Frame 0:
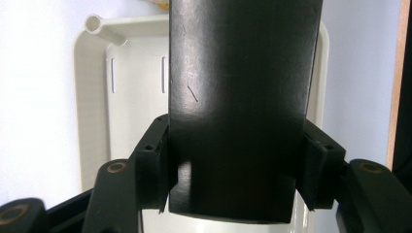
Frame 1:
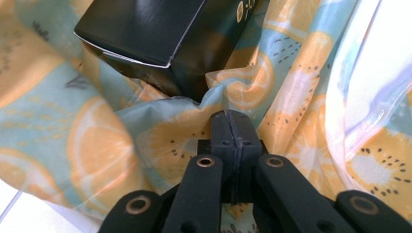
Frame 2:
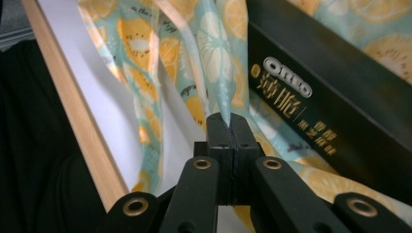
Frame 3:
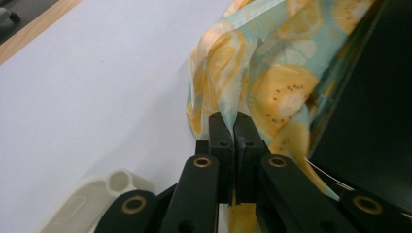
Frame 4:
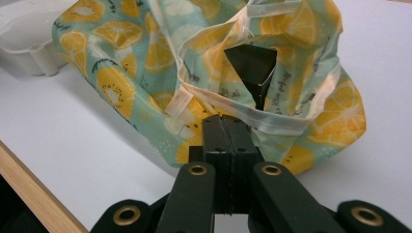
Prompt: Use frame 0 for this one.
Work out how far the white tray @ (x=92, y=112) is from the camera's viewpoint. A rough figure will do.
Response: Seen from the camera, the white tray @ (x=92, y=112) lies at a depth of 20 cm.

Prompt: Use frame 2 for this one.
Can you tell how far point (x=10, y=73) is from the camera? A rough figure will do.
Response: Relative to the camera, point (x=10, y=73) sits at a depth of 26 cm.

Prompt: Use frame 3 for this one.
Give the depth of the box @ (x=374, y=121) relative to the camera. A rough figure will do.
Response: From the look of it, the box @ (x=374, y=121) is 10 cm from the camera.

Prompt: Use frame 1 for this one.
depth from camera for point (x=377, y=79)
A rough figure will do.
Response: The distance between the lens and point (x=377, y=79) is 10 cm.

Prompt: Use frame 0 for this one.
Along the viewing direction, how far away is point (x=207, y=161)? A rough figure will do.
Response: Relative to the camera, point (x=207, y=161) sits at a depth of 8 cm.

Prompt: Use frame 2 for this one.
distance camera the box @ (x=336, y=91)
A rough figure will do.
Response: The scene depth at the box @ (x=336, y=91) is 12 cm.

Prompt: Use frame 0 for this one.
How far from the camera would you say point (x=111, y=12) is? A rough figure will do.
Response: Point (x=111, y=12) is at a depth of 21 cm.

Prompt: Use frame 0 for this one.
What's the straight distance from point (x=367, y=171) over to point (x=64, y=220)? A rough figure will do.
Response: distance from point (x=367, y=171) to point (x=64, y=220) is roughly 9 cm

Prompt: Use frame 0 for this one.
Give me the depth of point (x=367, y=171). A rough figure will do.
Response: The estimated depth of point (x=367, y=171) from the camera is 6 cm.

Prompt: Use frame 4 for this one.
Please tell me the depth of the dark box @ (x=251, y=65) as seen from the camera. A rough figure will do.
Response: From where the picture was taken, the dark box @ (x=251, y=65) is about 18 cm away.

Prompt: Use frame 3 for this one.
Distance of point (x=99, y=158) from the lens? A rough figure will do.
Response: The range from the camera to point (x=99, y=158) is 18 cm.

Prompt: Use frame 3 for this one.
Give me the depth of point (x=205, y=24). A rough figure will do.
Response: From the lens, point (x=205, y=24) is about 22 cm away.

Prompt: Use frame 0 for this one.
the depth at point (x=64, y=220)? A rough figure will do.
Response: Point (x=64, y=220) lies at roughly 6 cm from the camera.

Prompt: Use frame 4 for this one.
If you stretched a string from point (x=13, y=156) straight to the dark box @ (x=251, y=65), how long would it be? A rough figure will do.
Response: A string stretched from point (x=13, y=156) to the dark box @ (x=251, y=65) would measure 23 cm.

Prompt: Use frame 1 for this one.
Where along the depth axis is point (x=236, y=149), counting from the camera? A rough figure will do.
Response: Point (x=236, y=149) is at a depth of 8 cm.

